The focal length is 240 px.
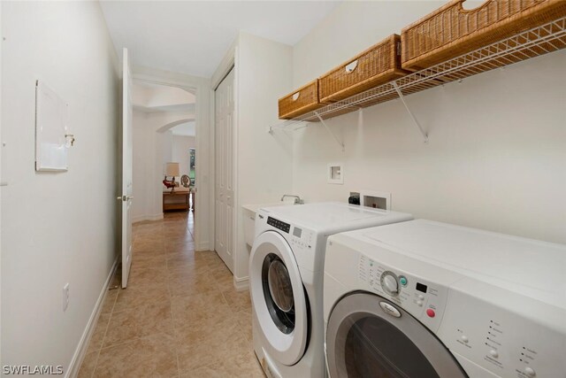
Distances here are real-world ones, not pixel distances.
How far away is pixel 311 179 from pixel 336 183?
0.35 meters

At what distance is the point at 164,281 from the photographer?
2.43 metres

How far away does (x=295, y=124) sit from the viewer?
7.62 ft

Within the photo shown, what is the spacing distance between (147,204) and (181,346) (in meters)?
4.46

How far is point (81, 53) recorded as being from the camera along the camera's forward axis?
1.46m

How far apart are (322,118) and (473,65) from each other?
3.51 feet

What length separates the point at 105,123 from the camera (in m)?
2.23

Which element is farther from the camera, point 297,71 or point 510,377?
point 297,71

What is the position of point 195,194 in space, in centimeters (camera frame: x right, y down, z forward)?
(-122, 7, 334)

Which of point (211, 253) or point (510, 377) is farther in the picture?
point (211, 253)

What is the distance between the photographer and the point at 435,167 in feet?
4.05

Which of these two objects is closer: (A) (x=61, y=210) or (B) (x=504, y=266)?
(B) (x=504, y=266)

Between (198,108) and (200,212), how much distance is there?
56.5 inches

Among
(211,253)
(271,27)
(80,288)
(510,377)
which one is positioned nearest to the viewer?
(510,377)

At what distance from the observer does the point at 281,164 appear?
2445mm

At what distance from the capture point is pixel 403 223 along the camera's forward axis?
3.50ft

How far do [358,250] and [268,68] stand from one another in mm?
2169

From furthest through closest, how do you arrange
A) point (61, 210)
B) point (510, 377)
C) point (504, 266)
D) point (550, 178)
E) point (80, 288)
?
point (80, 288), point (61, 210), point (550, 178), point (504, 266), point (510, 377)

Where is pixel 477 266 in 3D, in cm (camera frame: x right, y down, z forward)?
(49, 19, 60)

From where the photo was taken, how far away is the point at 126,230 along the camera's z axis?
88.3 inches

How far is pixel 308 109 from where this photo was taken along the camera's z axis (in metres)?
1.69

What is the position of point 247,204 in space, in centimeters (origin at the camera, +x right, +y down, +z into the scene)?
(-34, 15, 228)

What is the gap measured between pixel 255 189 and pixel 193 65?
72.4 inches
